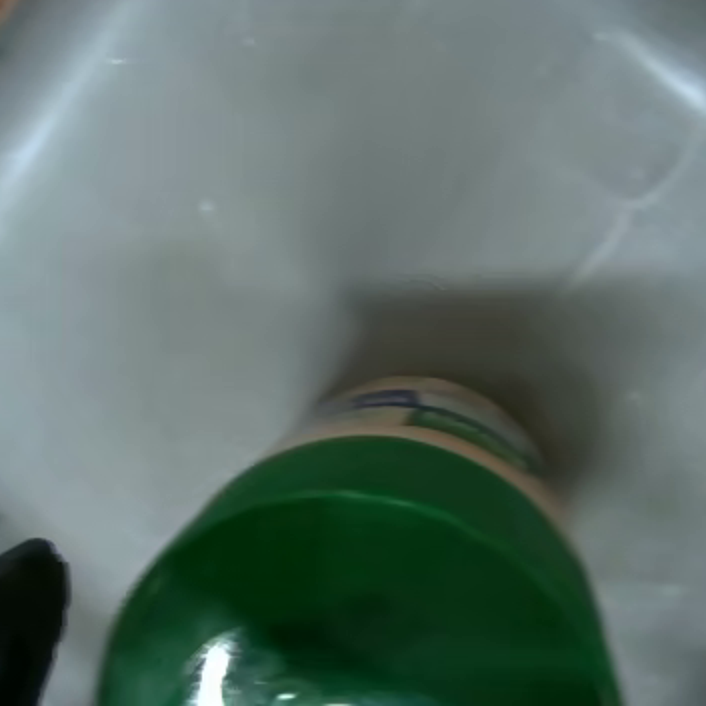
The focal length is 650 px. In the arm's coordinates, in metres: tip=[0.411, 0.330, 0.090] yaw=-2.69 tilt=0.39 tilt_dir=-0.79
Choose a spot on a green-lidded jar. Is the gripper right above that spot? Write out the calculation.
Green-lidded jar: pixel (371, 579)
Where the gripper would land: (377, 577)
Gap right in the image ≈ 0.002 m
Gap up in the image ≈ 0.008 m
Image right, in the arm's axes = (cos(yaw), sin(yaw)) = (cos(-2.69), sin(-2.69)) = (-0.900, -0.436)
Image up, in the arm's axes = (-sin(yaw), cos(yaw)) = (0.436, -0.900)
Move = gap right × image right + gap up × image up = 0.002 × (-0.900, -0.436) + 0.008 × (0.436, -0.900) = (0.002, -0.008) m
Goal = tip + move = (0.411, 0.330) + (0.002, -0.008) = (0.413, 0.322) m
Distance to move = √(0.002² + (-0.008)²) = 0.008 m
Lined up (within 0.02 m)? 0.008 < 0.02, so yes
